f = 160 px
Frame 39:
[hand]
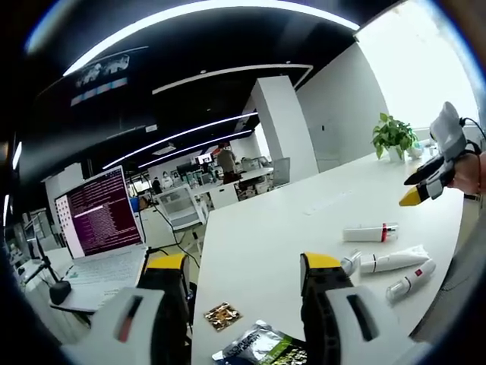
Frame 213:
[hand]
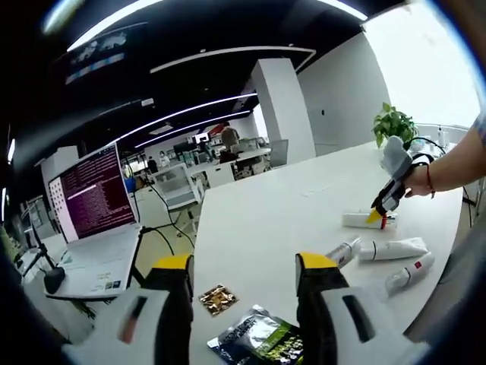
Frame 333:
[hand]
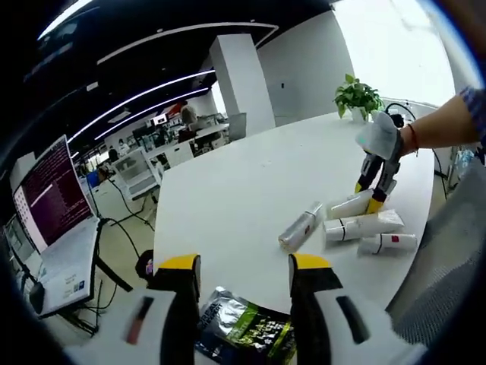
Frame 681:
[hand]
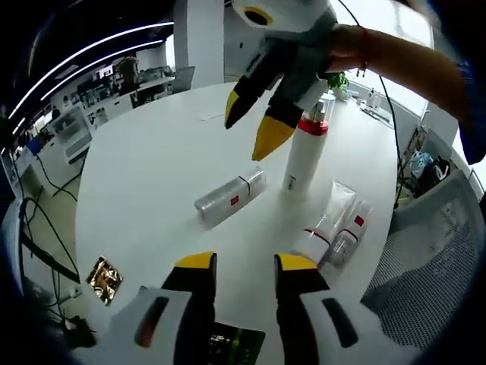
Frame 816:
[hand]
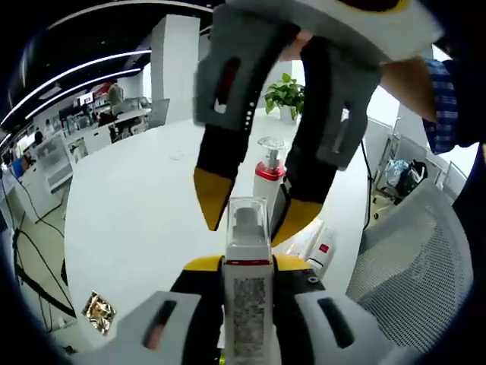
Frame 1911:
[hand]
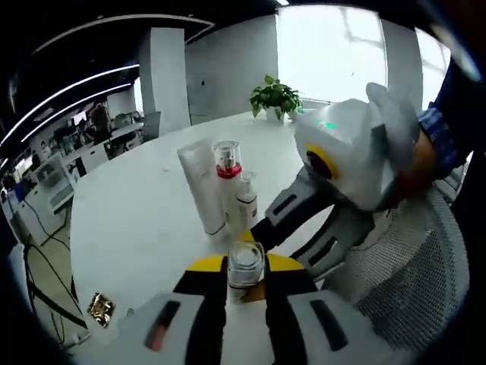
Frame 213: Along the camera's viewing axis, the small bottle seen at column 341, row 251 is 0.26 m out.
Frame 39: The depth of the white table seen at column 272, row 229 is 0.60 m.
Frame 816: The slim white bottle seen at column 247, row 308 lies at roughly 0.07 m from the camera.
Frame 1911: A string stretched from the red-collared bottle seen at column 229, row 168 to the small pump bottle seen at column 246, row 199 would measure 0.05 m.
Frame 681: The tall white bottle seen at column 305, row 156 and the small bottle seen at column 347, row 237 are 0.12 m apart.
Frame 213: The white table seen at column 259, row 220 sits 0.54 m from the camera.
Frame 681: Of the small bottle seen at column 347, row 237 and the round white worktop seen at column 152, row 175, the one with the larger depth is the round white worktop.
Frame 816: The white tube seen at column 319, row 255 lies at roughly 0.21 m from the camera.
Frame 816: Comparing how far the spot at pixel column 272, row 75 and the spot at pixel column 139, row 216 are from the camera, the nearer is the spot at pixel column 139, row 216.
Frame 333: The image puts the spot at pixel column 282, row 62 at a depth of 2.93 m.
